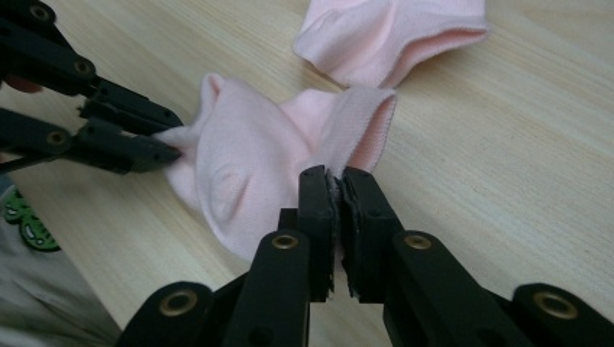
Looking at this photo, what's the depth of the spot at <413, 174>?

140mm.

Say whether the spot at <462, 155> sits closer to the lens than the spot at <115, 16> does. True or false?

True.

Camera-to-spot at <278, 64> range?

173mm.

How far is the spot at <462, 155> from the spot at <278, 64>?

105mm.

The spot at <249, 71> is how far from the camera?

174mm.

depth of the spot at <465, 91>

149mm.

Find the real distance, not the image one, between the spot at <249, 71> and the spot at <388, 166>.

92mm.

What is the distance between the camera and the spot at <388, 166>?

143mm.

